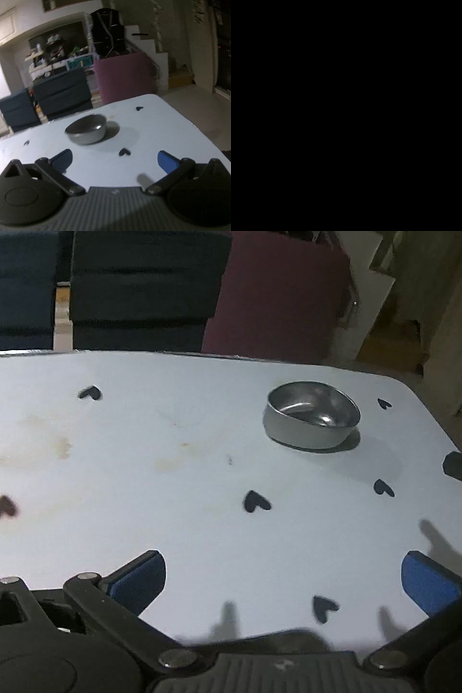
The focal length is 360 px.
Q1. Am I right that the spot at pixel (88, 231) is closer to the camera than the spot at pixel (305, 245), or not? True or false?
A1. true

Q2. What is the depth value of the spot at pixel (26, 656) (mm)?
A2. Depth: 52 mm.

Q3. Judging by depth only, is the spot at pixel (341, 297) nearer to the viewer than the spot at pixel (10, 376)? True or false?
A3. false

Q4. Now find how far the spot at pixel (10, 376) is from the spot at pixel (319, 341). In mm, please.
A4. Approximately 1870 mm.

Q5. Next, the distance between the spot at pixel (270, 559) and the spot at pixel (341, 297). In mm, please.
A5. My estimate is 1903 mm.

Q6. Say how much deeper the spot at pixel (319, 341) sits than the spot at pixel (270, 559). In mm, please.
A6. I'd say 1681 mm.

